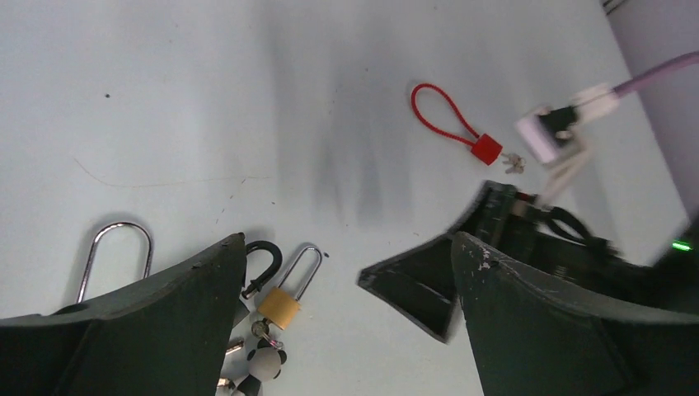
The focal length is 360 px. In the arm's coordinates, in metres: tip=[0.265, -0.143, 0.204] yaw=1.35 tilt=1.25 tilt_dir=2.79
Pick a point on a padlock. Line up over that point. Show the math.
Padlock: pixel (280, 305)
Where the gripper would land: (274, 288)
Gap right in the image ≈ 0.005 m
Gap up in the image ≈ -0.015 m
Image right, in the arm's axes = (cos(yaw), sin(yaw)) = (cos(1.35), sin(1.35)) = (0.219, 0.976)
Image up, in the arm's axes = (-sin(yaw), cos(yaw)) = (-0.976, 0.219)
Move = gap right × image right + gap up × image up = 0.005 × (0.219, 0.976) + (-0.015) × (-0.976, 0.219) = (0.016, 0.002) m
Target = tip + move = (0.265, -0.143) + (0.016, 0.002) = (0.281, -0.141) m
Length of the move = √(0.016² + 0.002²) = 0.016 m
Lined up already (within 0.02 m)? 0.016 < 0.02, so yes
